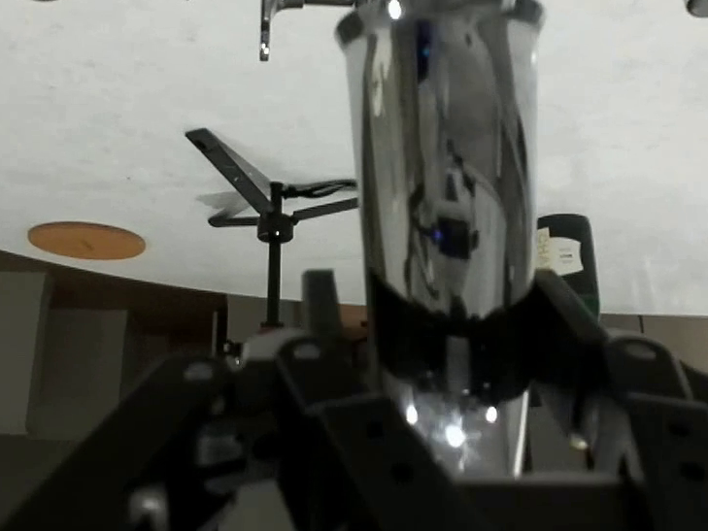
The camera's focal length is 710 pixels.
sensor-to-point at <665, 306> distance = 1881 mm
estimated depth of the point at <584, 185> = 1015 mm
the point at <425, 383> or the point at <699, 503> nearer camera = The point at <699, 503>
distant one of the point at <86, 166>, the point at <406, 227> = The point at <86, 166>
